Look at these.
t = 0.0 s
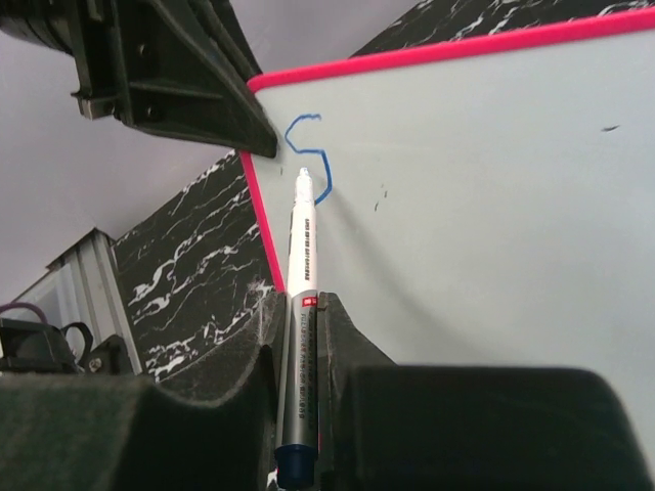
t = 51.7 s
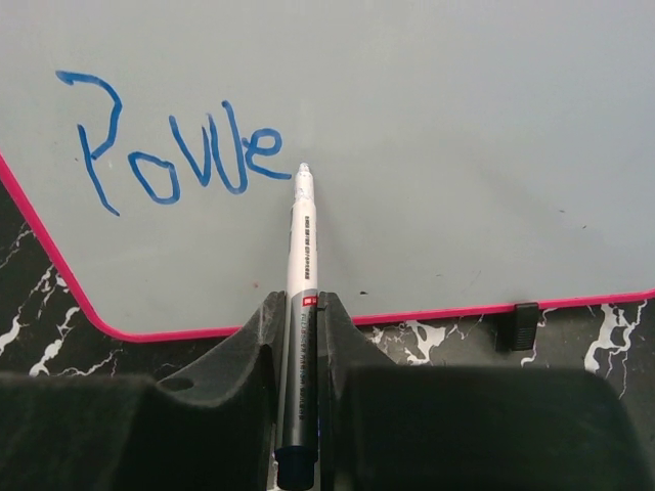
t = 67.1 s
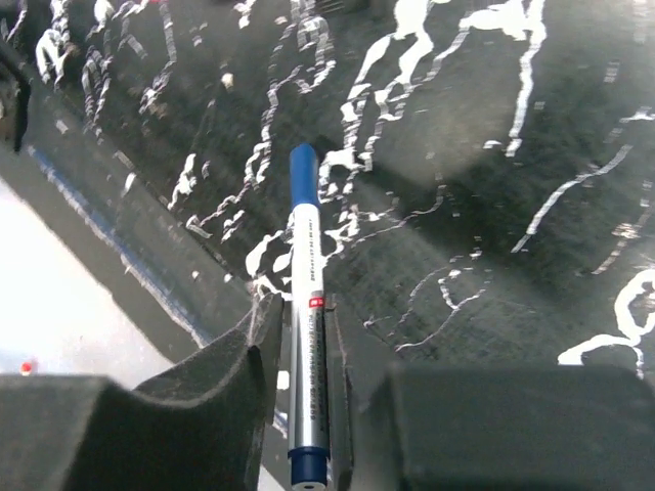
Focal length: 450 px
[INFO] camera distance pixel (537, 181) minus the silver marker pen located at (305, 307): 3.3 cm.
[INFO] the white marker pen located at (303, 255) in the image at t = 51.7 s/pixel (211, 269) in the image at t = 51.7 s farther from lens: Pixel (211, 269) in the image at t = 51.7 s.
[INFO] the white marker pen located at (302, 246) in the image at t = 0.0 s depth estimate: 15.2 cm.
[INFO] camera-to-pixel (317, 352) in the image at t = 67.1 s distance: 11.7 cm.
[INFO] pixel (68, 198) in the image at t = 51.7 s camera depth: 20.3 cm.
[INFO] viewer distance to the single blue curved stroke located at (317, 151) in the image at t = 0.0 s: 20.6 cm.
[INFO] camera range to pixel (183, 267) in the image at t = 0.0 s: 54.1 cm.
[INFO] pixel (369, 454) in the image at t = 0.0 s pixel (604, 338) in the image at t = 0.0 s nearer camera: Pixel (369, 454) in the image at t = 0.0 s.
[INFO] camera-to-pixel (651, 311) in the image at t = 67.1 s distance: 16.1 cm.
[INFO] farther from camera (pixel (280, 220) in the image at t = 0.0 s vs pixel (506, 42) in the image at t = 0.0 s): Pixel (280, 220) in the image at t = 0.0 s.
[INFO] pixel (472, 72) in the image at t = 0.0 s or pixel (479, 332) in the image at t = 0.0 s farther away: Pixel (479, 332) in the image at t = 0.0 s.
